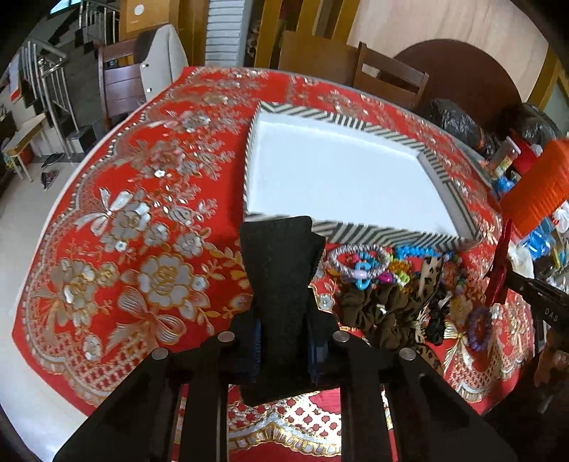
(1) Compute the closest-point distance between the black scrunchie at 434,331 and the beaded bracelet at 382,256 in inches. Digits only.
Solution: 2.2
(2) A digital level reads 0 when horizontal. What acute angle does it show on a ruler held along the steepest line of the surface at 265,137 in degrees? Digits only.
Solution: 3
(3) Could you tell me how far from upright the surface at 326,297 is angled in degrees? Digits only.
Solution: 90
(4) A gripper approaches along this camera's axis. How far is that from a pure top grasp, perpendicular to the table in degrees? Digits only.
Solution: 35
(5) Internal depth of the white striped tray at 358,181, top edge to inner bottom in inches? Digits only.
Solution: 1.3
